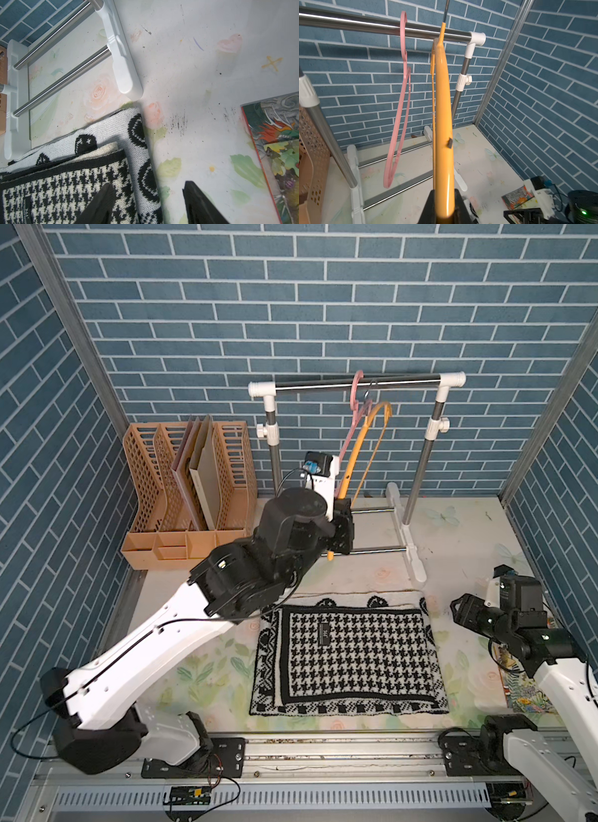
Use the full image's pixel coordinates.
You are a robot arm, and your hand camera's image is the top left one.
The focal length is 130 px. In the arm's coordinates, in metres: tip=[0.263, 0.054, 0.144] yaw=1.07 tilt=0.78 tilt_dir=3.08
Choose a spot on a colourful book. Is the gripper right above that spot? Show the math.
Colourful book: pixel (287, 144)
Where the gripper would land: (176, 163)
Gap right in the picture ≈ 0.145 m
Gap up in the picture ≈ 0.031 m
Picture right, in the arm's axes = (cos(yaw), sin(yaw)) = (cos(1.07), sin(1.07)) = (0.480, 0.877)
Picture up, in the arm's axes = (-sin(yaw), cos(yaw)) = (-0.877, 0.480)
Move = gap right × picture right + gap up × picture up = 0.145 × (0.480, 0.877) + 0.031 × (-0.877, 0.480) = (0.042, 0.142) m
New position = tip + move = (0.263, 0.054) + (0.042, 0.142) = (0.305, 0.196) m
Length of the move = √(0.042² + 0.142²) = 0.148 m
Lined up (within 0.02 m)? 0.148 ≥ 0.02, so no
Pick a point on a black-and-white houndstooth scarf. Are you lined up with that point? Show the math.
Black-and-white houndstooth scarf: pixel (63, 193)
Where the gripper would land: (176, 163)
Gap right in the picture ≈ -0.198 m
Gap up in the picture ≈ -0.055 m
Picture right, in the arm's axes = (cos(yaw), sin(yaw)) = (cos(1.07), sin(1.07)) = (0.480, 0.877)
Picture up, in the arm's axes = (-sin(yaw), cos(yaw)) = (-0.877, 0.480)
Move = gap right × picture right + gap up × picture up = -0.198 × (0.480, 0.877) + (-0.055) × (-0.877, 0.480) = (-0.047, -0.200) m
New position = tip + move = (0.263, 0.054) + (-0.047, -0.200) = (0.216, -0.146) m
Length of the move = √((-0.047)² + (-0.200)²) = 0.205 m
Lined up (within 0.02 m)? 0.205 ≥ 0.02, so no
